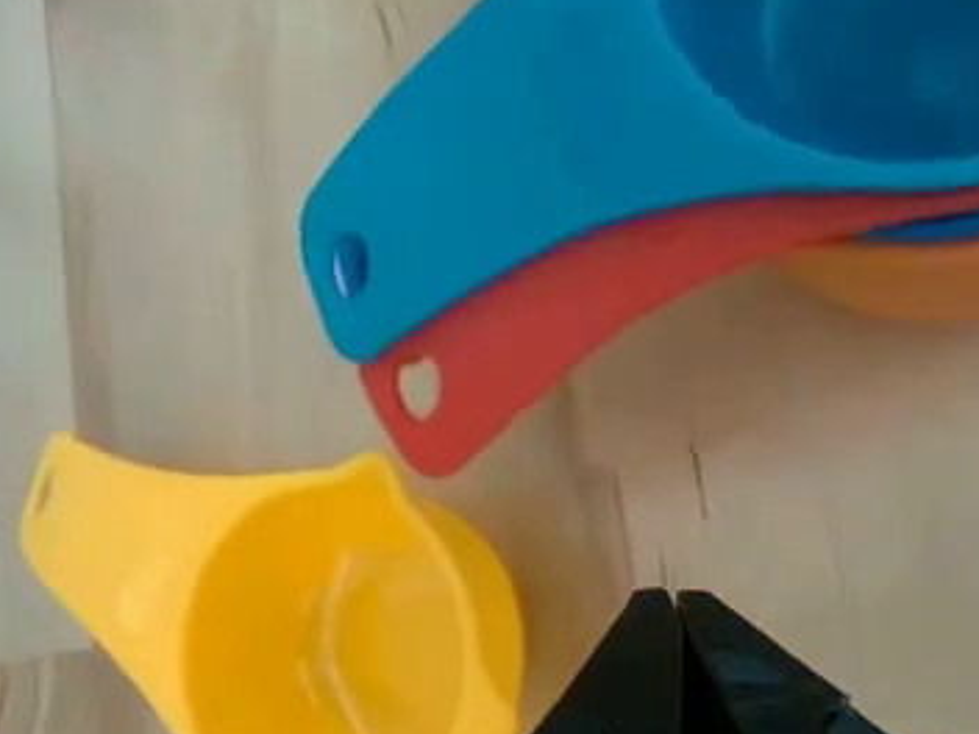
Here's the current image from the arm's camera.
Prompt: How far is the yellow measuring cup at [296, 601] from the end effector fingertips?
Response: 10.2 cm.

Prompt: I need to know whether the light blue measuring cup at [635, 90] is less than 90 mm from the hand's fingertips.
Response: Yes.

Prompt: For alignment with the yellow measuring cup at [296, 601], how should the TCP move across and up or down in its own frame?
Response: 7.1 cm to the left and 3.4 cm down.

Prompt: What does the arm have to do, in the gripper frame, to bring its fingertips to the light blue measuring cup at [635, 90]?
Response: 0.6 cm to the left, 6.0 cm up and 2.1 cm forward.

